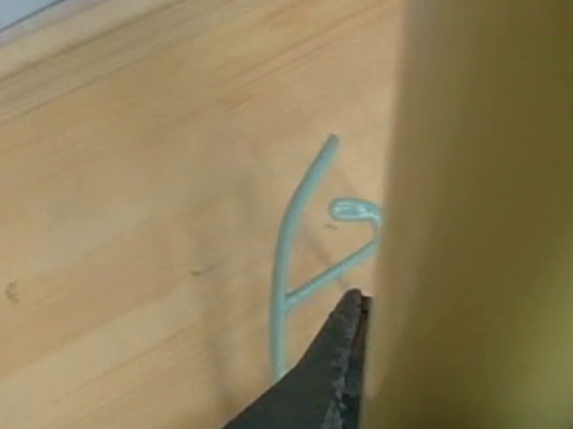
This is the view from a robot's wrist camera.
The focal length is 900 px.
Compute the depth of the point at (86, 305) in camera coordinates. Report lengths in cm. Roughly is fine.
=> Roughly 47 centimetres.
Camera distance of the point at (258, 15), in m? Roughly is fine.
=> Depth: 0.51 metres.
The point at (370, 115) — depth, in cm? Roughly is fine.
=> It's 49 centimetres away.
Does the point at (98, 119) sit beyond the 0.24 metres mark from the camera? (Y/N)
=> Y
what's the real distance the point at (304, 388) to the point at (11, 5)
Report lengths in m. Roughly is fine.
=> They're about 0.48 metres apart.
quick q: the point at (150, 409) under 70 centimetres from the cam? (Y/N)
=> Y
